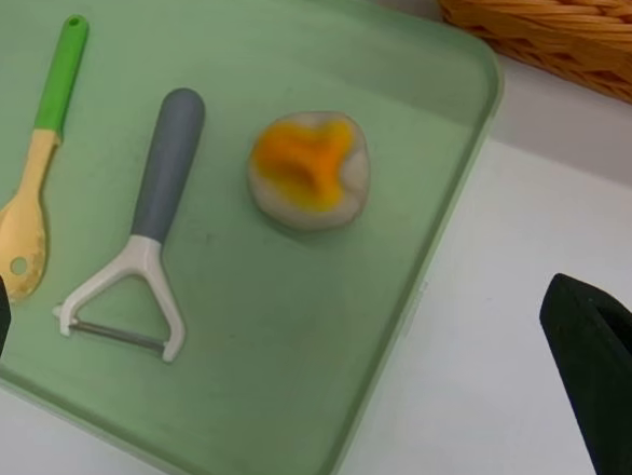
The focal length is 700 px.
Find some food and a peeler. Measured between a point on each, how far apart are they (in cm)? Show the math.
Food: at (310, 158), depth: about 32.3 cm
Peeler: at (180, 111), depth: about 36.6 cm
Gap across the image: about 7.1 cm
Depth gap = 36.6 - 32.3 = 4.3 cm
Distance = sqrt(gap across the image^2 + depth gap^2) = sqrt(7.1^2 + 4.3^2) = 8.3 cm
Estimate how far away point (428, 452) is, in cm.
32.7
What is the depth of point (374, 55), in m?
0.380
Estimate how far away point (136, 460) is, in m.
0.348
